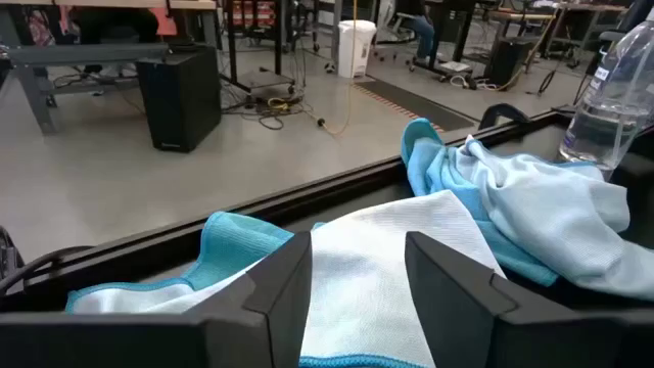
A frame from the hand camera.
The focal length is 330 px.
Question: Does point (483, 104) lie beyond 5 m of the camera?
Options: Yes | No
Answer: No

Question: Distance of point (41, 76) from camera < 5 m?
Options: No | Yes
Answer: Yes

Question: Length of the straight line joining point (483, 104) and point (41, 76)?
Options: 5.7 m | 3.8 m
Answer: 3.8 m

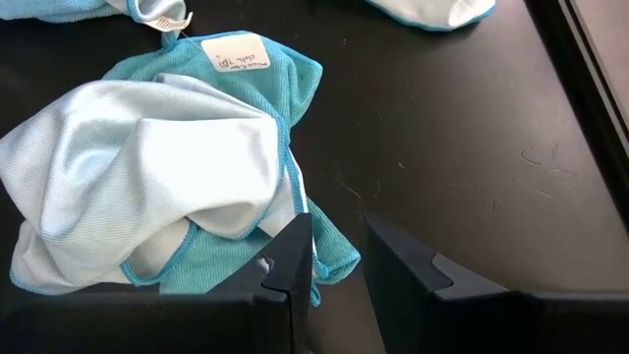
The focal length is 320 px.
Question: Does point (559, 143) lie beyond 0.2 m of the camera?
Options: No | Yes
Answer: Yes

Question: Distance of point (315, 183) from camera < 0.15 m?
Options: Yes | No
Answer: No

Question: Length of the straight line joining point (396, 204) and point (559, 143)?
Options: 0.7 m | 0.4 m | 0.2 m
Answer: 0.2 m

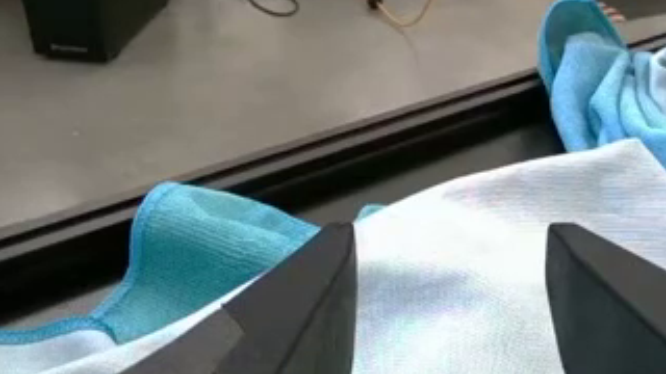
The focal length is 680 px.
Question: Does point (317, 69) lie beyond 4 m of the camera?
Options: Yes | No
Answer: No

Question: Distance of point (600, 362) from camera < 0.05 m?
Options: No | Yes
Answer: No

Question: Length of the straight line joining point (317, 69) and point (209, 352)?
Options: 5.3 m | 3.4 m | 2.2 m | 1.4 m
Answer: 2.2 m

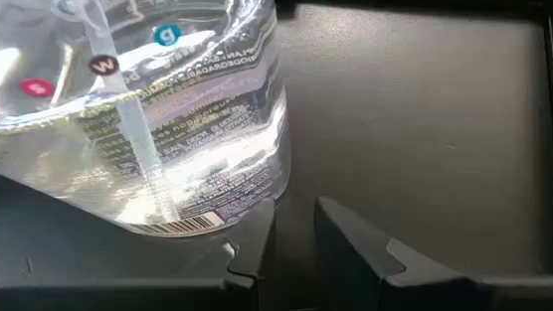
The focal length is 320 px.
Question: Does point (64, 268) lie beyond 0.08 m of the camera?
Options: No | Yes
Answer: Yes

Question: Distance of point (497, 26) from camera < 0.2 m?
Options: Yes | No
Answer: Yes

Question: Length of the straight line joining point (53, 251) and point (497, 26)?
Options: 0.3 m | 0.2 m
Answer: 0.2 m

